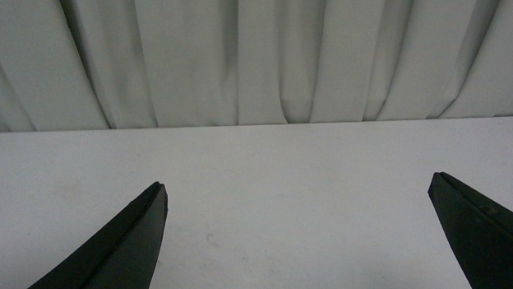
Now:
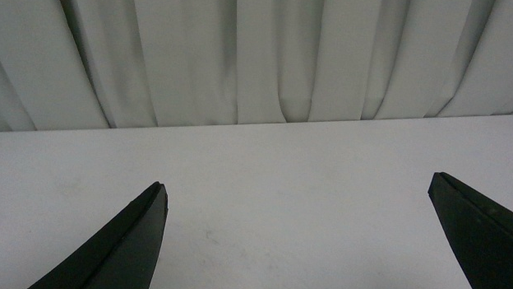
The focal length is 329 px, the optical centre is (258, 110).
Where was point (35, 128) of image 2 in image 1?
[35, 129]
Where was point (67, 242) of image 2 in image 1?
[67, 245]
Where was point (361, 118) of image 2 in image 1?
[363, 119]
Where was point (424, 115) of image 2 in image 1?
[426, 117]
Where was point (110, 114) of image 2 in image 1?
[110, 115]
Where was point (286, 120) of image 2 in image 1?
[287, 121]
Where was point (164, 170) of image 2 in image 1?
[164, 171]
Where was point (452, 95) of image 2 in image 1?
[454, 97]
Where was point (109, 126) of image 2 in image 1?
[109, 127]
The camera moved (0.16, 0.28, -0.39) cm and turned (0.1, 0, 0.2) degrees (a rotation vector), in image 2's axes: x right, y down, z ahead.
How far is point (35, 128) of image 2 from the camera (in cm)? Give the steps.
In image 1: (35, 129)
Lens distortion: small
With the camera's turn undone = (35, 129) rotated by (-0.1, 0, -0.2) degrees = (35, 130)
Parallax in y = 130 − 128 = 2 px, too small to triangulate
Depth by eye ≈ 61.3 cm
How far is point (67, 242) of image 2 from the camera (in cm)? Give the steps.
In image 1: (67, 245)
Lens distortion: small
With the camera's turn undone = (67, 245) rotated by (-0.1, 0, -0.2) degrees = (67, 246)
Parallax in y = 246 − 242 = 4 px, too small to triangulate
Depth by eye ≈ 40.0 cm
